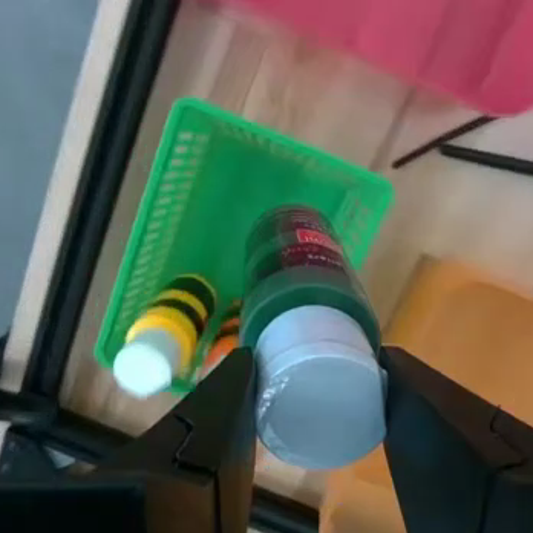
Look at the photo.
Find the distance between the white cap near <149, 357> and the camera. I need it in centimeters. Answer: 22.2 centimeters
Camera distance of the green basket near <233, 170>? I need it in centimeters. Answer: 29.2 centimeters
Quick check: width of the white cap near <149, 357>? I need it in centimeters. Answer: 3.2 centimeters
